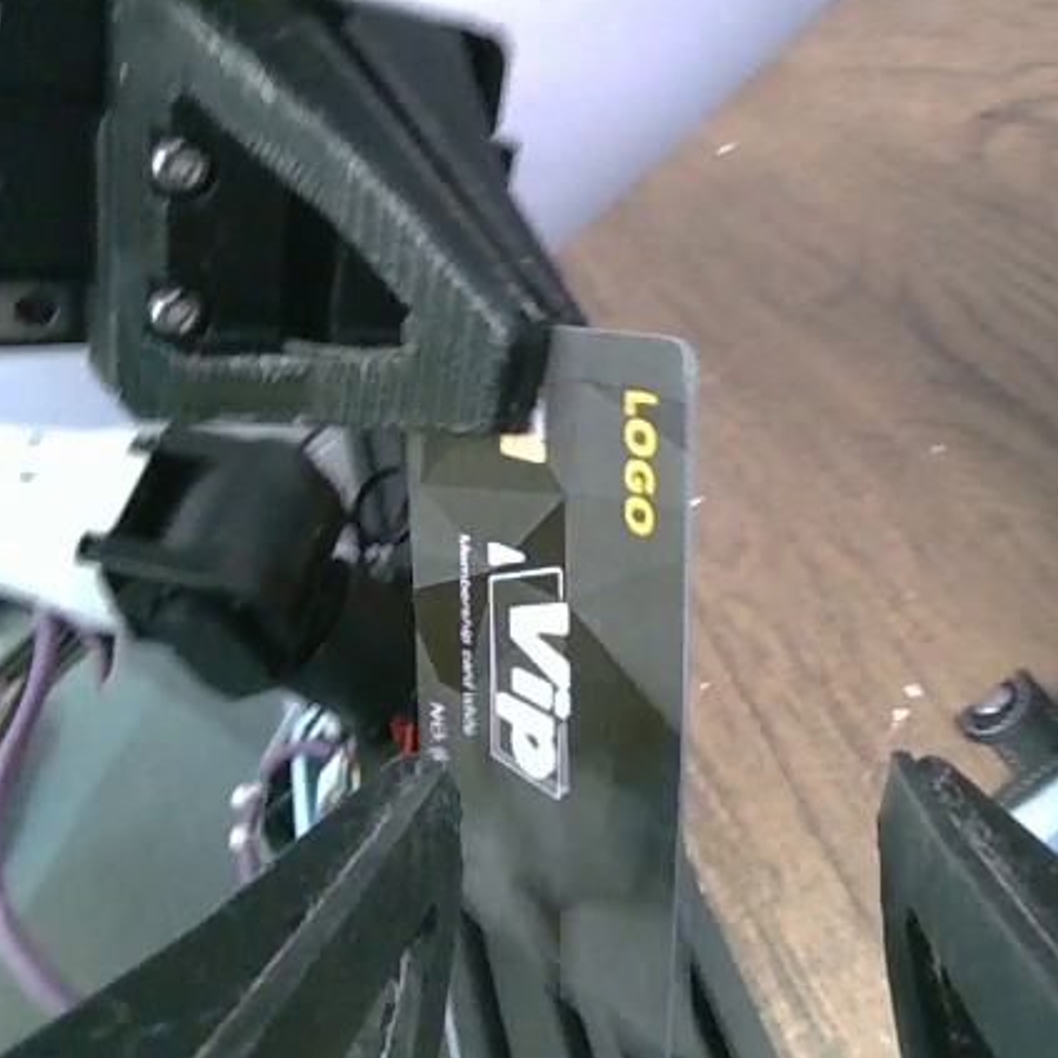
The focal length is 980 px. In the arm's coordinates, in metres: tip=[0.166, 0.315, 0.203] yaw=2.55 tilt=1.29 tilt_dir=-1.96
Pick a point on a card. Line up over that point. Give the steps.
Card: at (574, 586)
Going straight down, the gripper lands: right of the picture
Error right in the picture ~ -0.008 m
Error up in the picture ~ 0.026 m
Picture right, in the arm's axes = (cos(yaw), sin(yaw)) = (cos(2.55), sin(2.55)) = (-0.830, 0.558)
Picture up, in the arm's axes = (-sin(yaw), cos(yaw)) = (-0.558, -0.830)
Move = error right * picture right + error up * picture up = -0.008 * (-0.830, 0.558) + 0.026 * (-0.558, -0.830) = (-0.008, -0.026) m
Goal = tip + move = (0.166, 0.315) + (-0.008, -0.026) = (0.158, 0.289) m
Distance to move = sqrt((-0.008)**2 + (-0.026)**2) = 0.027 m
Lined up before the move (within 0.02 m)? 0.027 >= 0.02, so no
